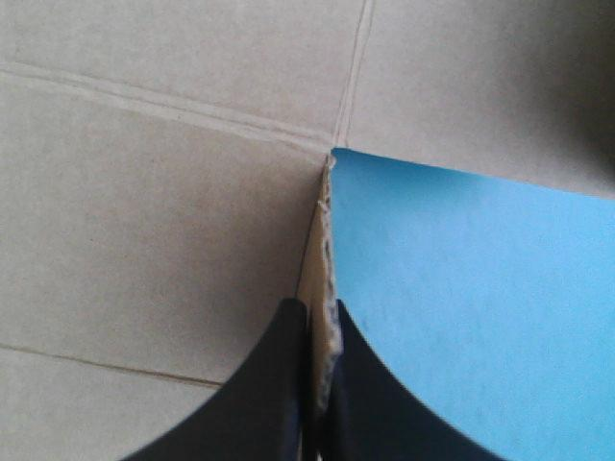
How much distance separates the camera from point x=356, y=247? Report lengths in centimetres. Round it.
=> 20 centimetres
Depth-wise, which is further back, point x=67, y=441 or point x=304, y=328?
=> point x=67, y=441
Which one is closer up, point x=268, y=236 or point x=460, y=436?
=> point x=460, y=436
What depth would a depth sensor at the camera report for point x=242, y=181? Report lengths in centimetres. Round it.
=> 20 centimetres
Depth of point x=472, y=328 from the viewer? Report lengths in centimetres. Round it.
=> 21 centimetres
